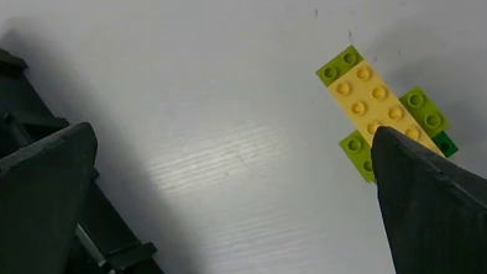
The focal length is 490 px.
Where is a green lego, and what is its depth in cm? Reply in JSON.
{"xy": [350, 56], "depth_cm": 33.0}
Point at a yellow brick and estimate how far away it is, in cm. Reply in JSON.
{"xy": [371, 105], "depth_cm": 30.9}
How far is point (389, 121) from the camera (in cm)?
30.3
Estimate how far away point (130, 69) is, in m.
0.475
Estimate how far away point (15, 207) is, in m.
0.102
